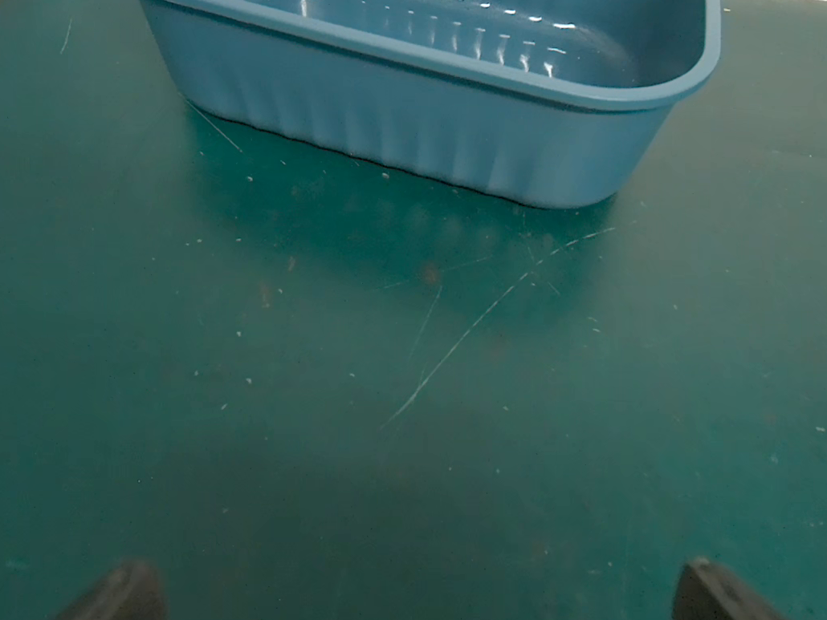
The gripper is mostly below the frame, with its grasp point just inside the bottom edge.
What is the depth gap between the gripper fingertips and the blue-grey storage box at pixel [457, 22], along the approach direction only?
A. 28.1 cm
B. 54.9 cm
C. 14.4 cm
A.
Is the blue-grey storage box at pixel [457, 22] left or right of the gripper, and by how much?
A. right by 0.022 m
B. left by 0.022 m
A.
